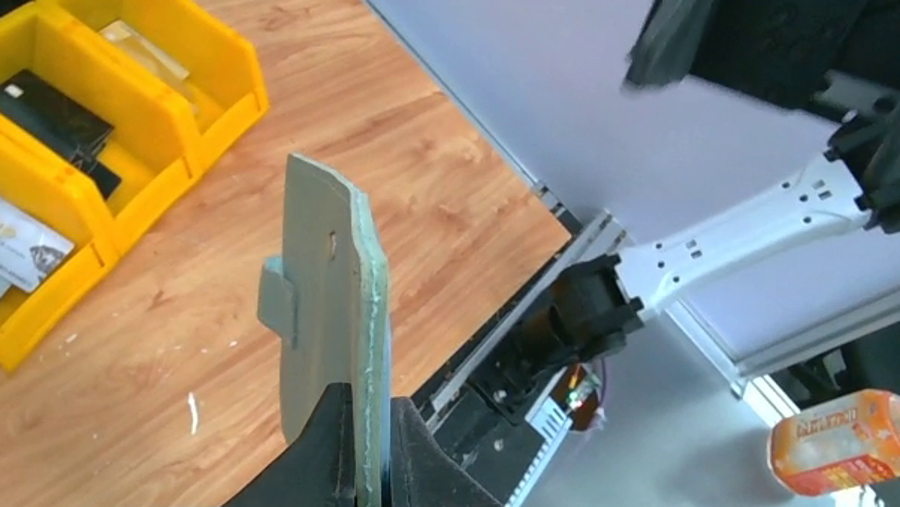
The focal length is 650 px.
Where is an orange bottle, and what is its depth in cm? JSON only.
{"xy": [860, 437], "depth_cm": 73.0}
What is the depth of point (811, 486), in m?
0.795
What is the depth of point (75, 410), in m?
0.463
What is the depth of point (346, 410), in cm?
12.7
